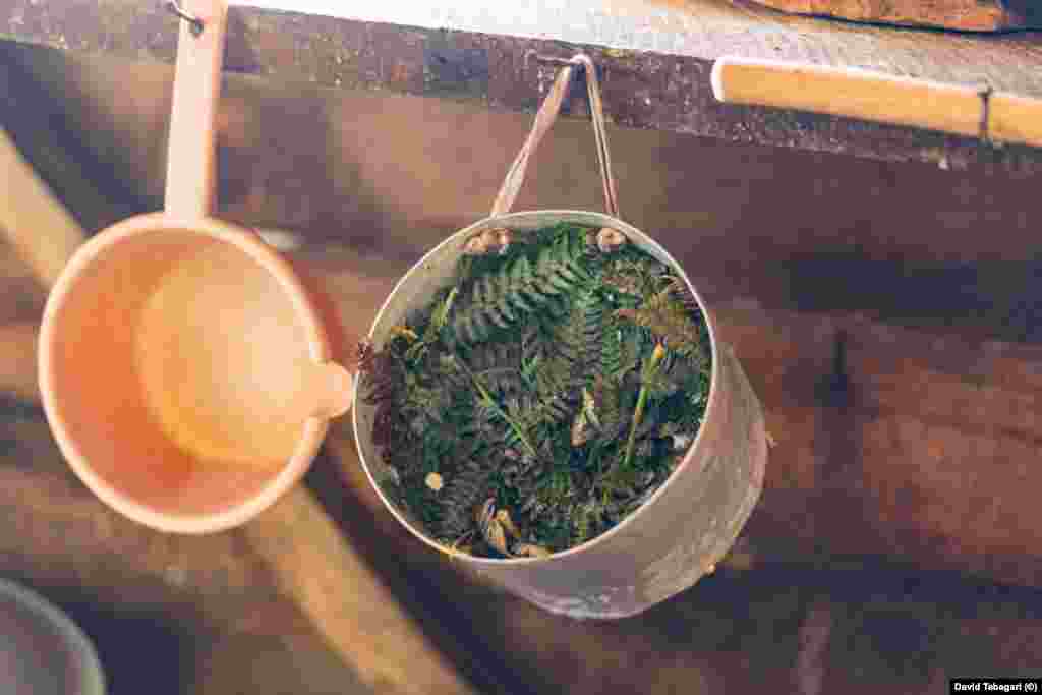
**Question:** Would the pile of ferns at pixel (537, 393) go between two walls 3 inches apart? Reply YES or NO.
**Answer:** NO

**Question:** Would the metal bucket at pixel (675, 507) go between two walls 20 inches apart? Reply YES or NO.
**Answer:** YES

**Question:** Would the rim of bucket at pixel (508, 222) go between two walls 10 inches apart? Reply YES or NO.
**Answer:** YES

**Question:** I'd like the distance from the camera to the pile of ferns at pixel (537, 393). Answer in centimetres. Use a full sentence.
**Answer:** From where the picture was taken, the pile of ferns at pixel (537, 393) is about 86.9 centimetres away.

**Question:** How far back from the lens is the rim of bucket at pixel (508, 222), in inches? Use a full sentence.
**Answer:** The rim of bucket at pixel (508, 222) is at a depth of 33.1 inches.

